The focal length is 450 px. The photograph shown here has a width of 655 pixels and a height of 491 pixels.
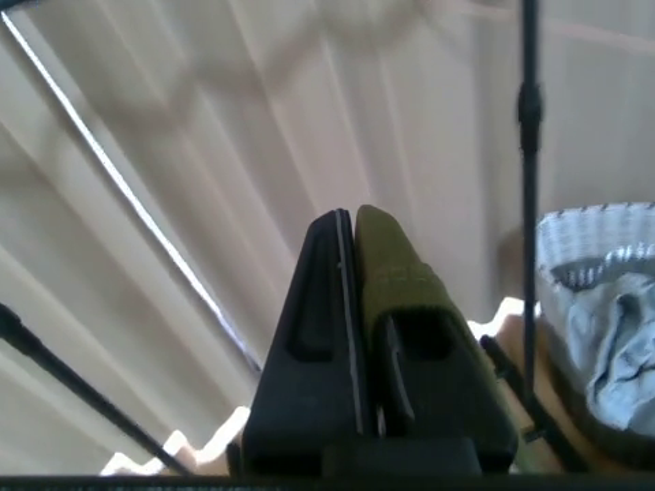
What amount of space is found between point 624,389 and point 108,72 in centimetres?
89.3

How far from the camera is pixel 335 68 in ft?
2.23

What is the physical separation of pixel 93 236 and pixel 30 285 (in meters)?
0.13

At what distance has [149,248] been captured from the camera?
786 millimetres

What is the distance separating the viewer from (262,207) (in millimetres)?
801

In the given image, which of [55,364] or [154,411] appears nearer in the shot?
[55,364]

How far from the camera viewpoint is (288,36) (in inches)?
26.00

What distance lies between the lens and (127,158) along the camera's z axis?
671 millimetres

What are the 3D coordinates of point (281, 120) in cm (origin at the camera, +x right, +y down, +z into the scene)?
(-8.0, -21.9, 77.4)

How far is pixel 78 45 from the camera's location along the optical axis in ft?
1.93

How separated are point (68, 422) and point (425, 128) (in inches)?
42.41

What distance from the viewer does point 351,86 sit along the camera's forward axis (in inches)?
28.28

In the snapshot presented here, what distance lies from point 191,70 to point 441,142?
1.548 feet

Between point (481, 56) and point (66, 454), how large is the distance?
1.33 meters

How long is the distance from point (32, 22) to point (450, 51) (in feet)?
1.98

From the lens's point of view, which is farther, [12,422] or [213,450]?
[213,450]

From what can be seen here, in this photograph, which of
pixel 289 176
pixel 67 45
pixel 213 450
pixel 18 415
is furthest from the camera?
pixel 213 450

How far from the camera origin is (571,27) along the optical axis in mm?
769

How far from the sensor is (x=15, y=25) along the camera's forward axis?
539 millimetres

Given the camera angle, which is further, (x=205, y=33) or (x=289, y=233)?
(x=289, y=233)

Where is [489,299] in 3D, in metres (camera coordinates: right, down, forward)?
(0.421, 0.139, 1.175)

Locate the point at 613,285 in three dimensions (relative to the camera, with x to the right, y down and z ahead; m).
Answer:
(0.401, 0.056, 0.632)

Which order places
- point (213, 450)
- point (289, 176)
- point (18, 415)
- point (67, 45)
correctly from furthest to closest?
point (213, 450) → point (18, 415) → point (289, 176) → point (67, 45)
